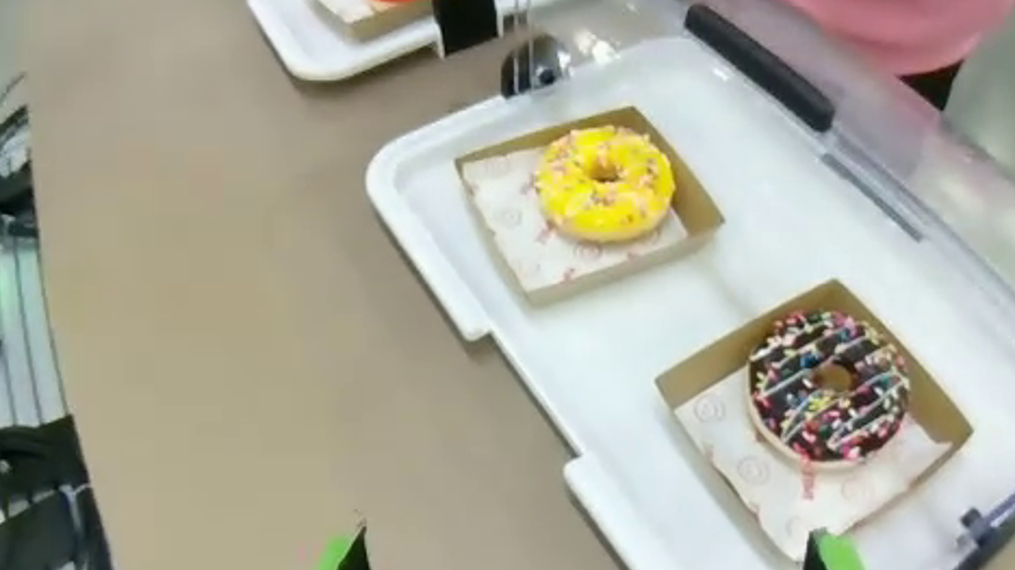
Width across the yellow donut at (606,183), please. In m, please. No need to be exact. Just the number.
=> 0.09
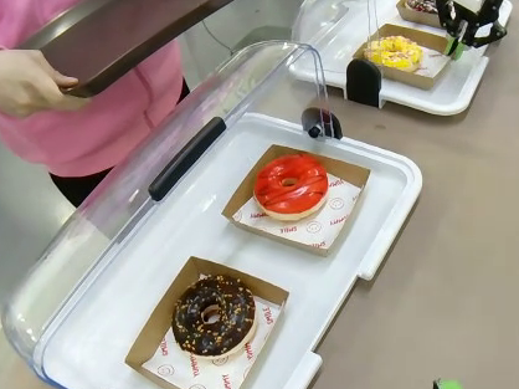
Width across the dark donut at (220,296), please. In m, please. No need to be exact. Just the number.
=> 0.09
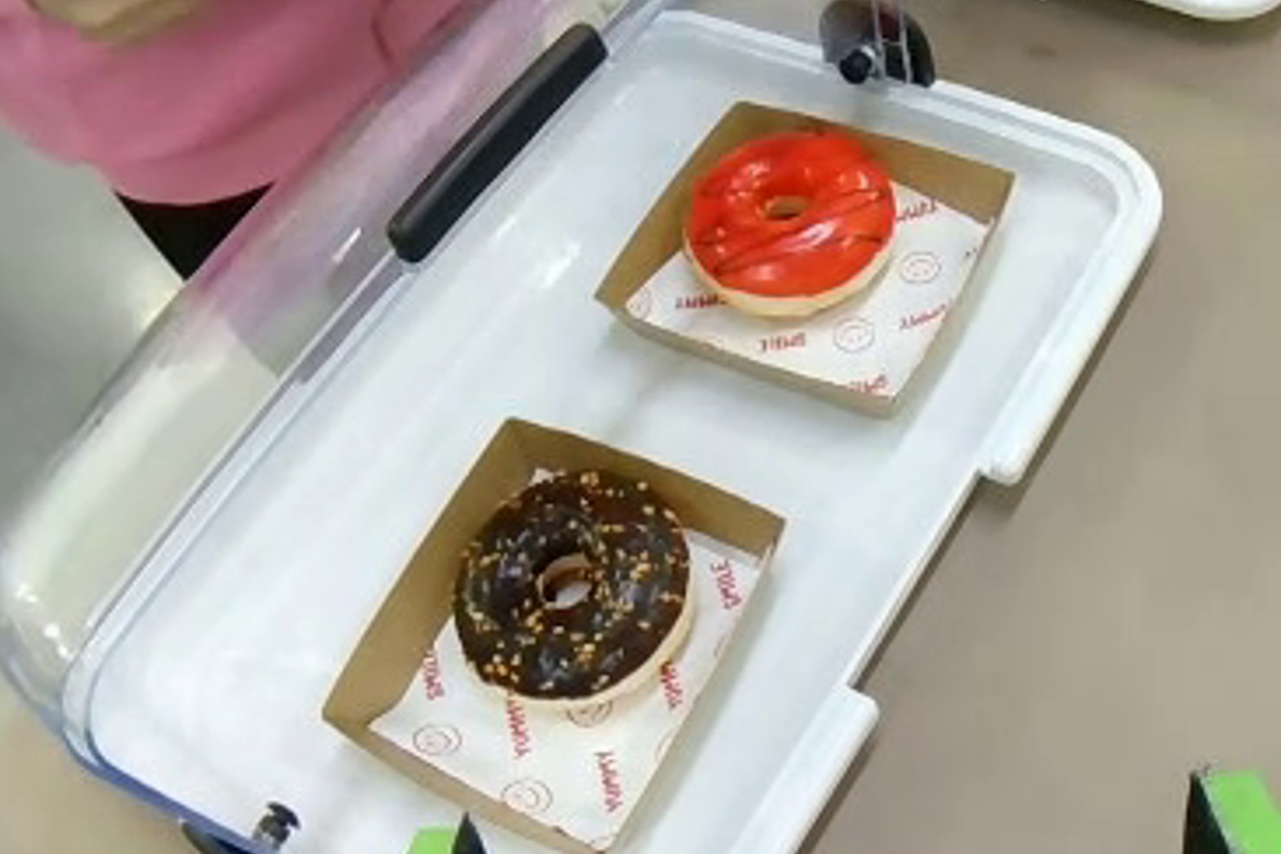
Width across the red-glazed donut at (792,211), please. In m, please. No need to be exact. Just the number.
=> 0.09
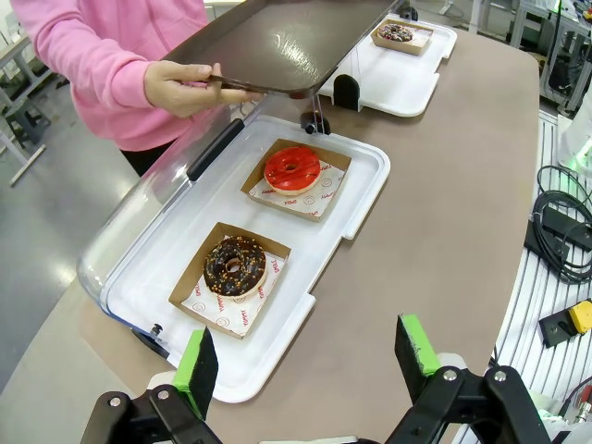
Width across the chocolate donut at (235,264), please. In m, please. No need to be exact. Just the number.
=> 0.09
